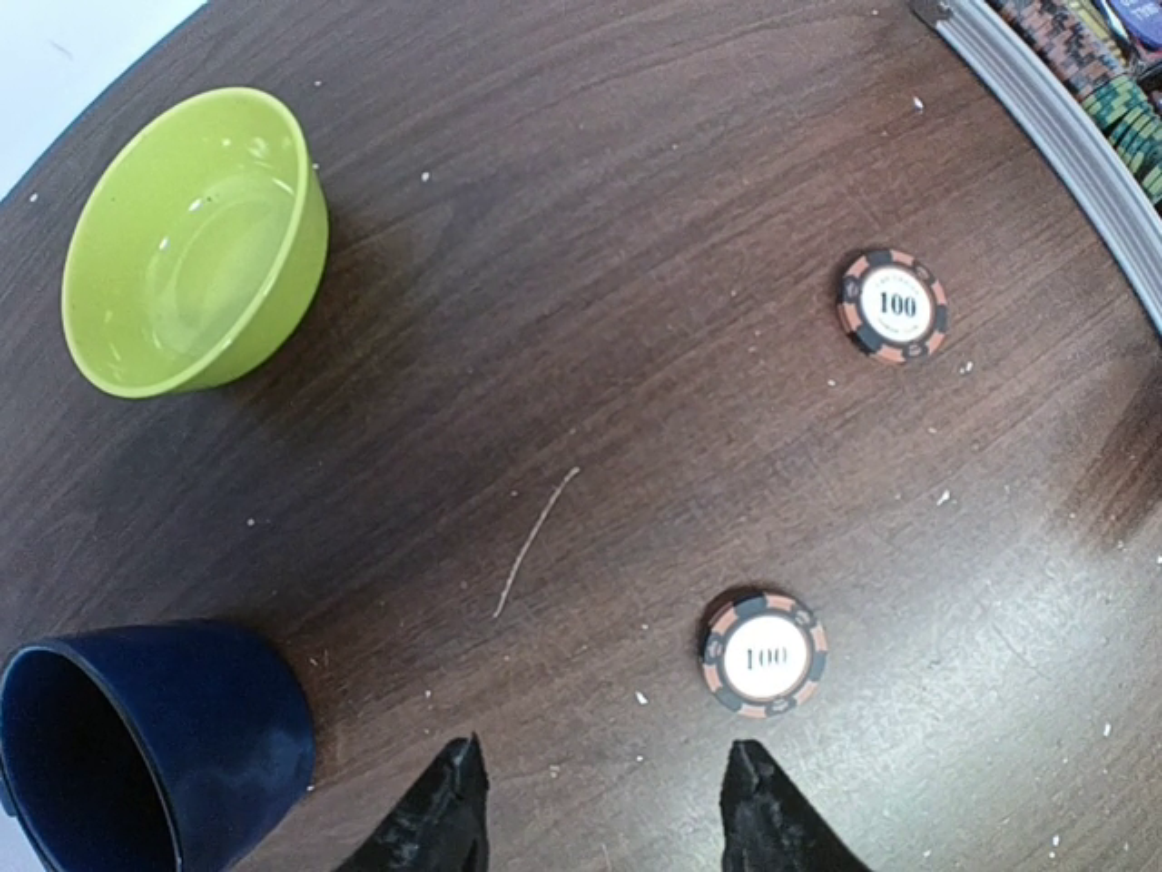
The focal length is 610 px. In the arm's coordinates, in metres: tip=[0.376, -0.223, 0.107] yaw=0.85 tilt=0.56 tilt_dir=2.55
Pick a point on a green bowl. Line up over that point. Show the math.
Green bowl: pixel (200, 240)
Where the gripper would land: (627, 660)
Gap right in the image ≈ -0.169 m
Gap up in the image ≈ 0.151 m
Image right, in the arm's axes = (cos(yaw), sin(yaw)) = (cos(0.85), sin(0.85)) = (0.660, 0.751)
Image up, in the arm's axes = (-sin(yaw), cos(yaw)) = (-0.751, 0.660)
Move = gap right × image right + gap up × image up = -0.169 × (0.660, 0.751) + 0.151 × (-0.751, 0.660) = (-0.225, -0.027) m
Goal = tip + move = (0.376, -0.223) + (-0.225, -0.027) = (0.151, -0.250) m
Distance to move = √((-0.225)² + (-0.027)²) = 0.227 m
Already lined up (within 0.02 m)? 0.227 ≥ 0.02, so no
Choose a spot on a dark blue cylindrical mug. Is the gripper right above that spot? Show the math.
Dark blue cylindrical mug: pixel (158, 743)
Where the gripper would land: (627, 660)
Gap right in the image ≈ -0.111 m
Gap up in the image ≈ -0.016 m
Image right, in the arm's axes = (cos(yaw), sin(yaw)) = (cos(0.85), sin(0.85)) = (0.660, 0.751)
Image up, in the arm's axes = (-sin(yaw), cos(yaw)) = (-0.751, 0.660)
Move = gap right × image right + gap up × image up = -0.111 × (0.660, 0.751) + (-0.016) × (-0.751, 0.660) = (-0.061, -0.094) m
Goal = tip + move = (0.376, -0.223) + (-0.061, -0.094) = (0.315, -0.317) m
Distance to move = √((-0.061)² + (-0.094)²) = 0.112 m
Lined up (within 0.02 m)? 0.112 ≥ 0.02, so no
